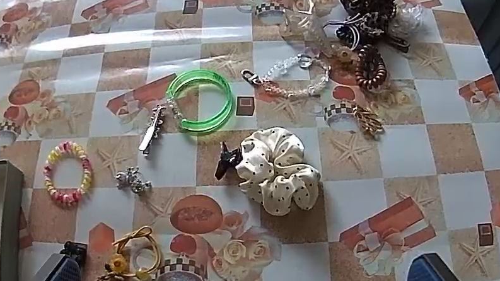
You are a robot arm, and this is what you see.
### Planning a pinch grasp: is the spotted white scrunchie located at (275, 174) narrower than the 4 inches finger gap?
Yes.

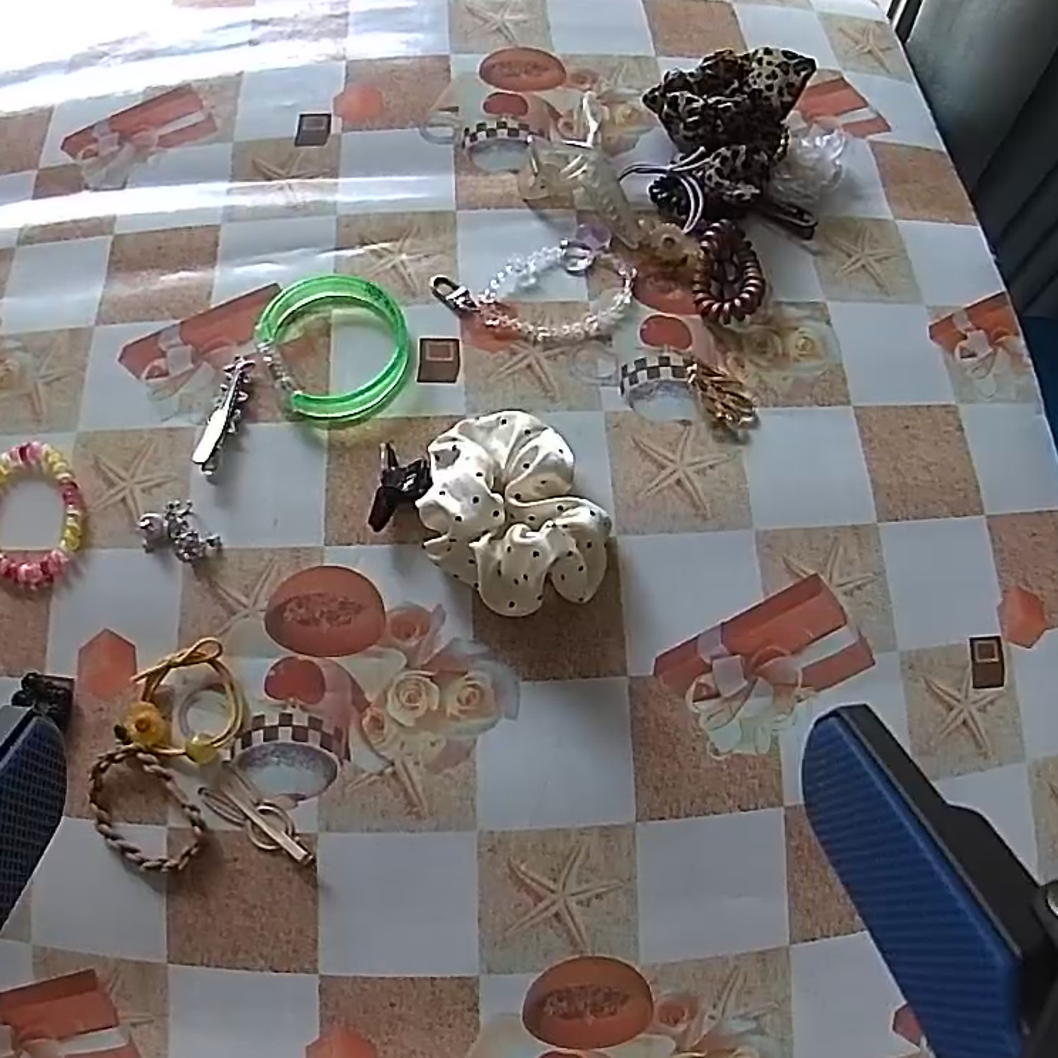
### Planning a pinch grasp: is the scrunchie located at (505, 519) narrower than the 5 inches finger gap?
Yes.

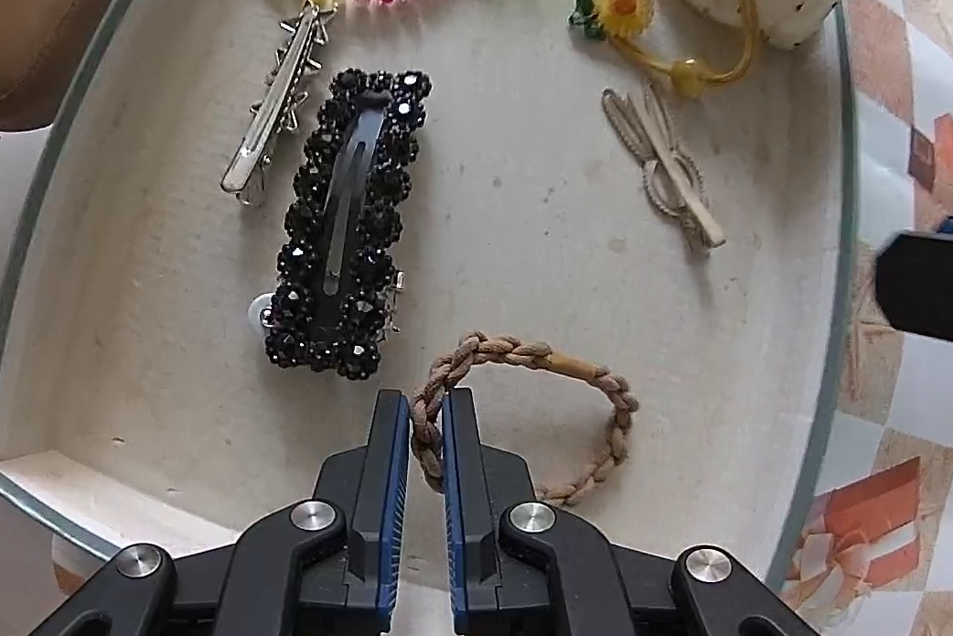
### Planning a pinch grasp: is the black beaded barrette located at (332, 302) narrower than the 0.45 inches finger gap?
No.

